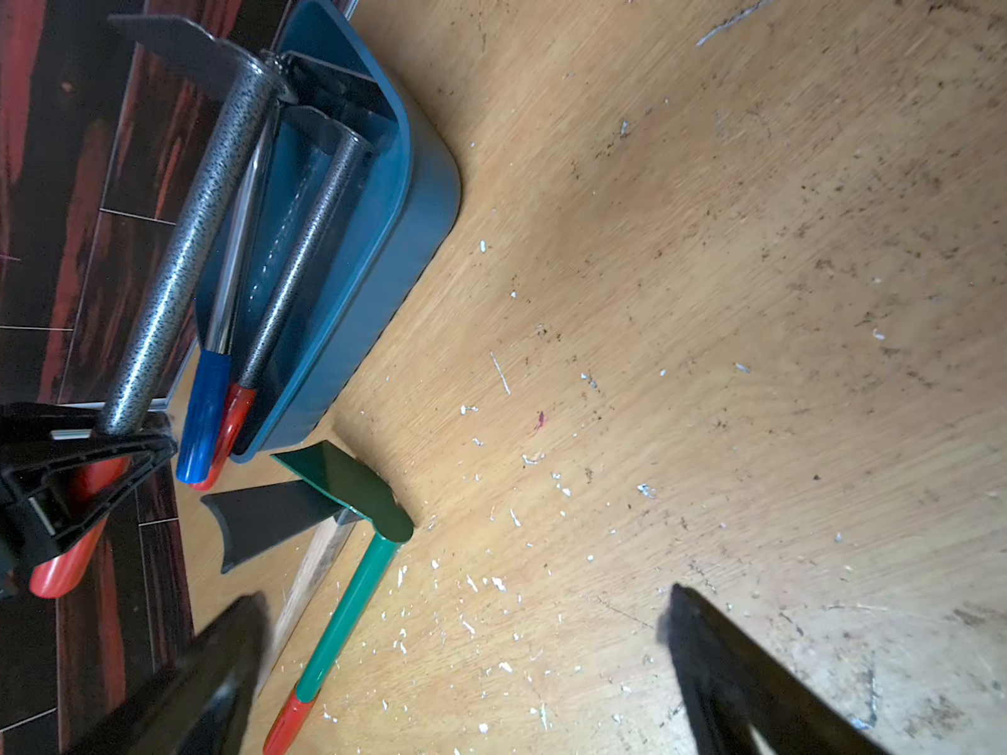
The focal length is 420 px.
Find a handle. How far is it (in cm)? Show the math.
Position in the image: (206, 402)
Edges: (191, 483), (216, 353)
Size in the image = sqrt((216 - 191)^2 + (483 - 353)^2) = 132 px
Physical size: about 11.1 cm
Depth = focal length * physical size / size in the image = 420 * 11.1 / 132 = 35.3 cm
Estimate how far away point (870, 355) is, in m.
0.170
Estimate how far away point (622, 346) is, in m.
0.237
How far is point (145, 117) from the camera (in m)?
0.468
